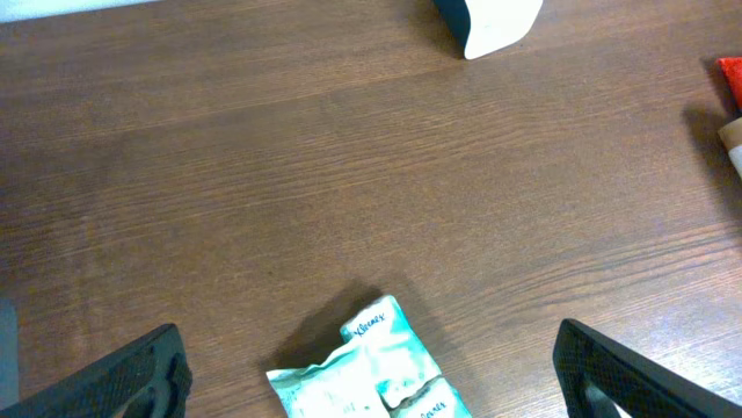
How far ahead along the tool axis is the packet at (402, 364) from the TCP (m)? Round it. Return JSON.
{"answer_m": 0.15}
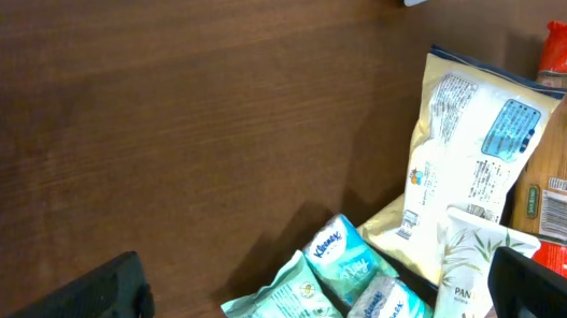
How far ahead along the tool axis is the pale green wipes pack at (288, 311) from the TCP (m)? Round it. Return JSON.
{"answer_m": 0.13}
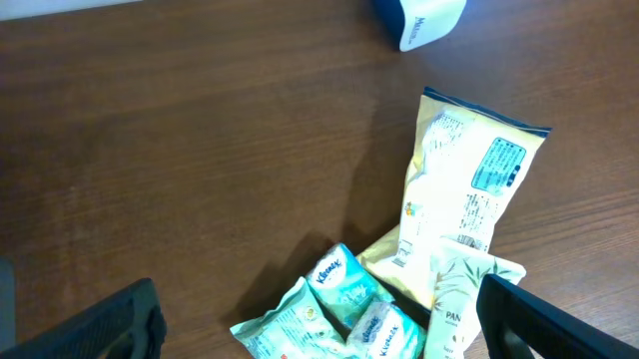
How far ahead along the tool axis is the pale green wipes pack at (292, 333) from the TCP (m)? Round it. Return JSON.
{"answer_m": 0.13}
